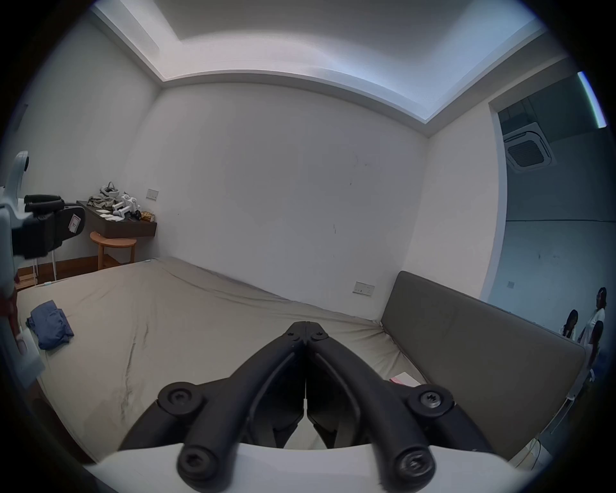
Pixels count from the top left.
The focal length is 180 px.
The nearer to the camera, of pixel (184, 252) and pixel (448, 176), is pixel (448, 176).
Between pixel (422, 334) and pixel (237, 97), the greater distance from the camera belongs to pixel (237, 97).
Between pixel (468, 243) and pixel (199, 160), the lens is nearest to pixel (468, 243).
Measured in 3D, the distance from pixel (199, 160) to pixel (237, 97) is 73.6 cm.
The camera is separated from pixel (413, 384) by 64.6 cm.
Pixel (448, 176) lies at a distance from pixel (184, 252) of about 228.4 cm.
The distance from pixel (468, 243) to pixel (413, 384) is 82.9 cm.
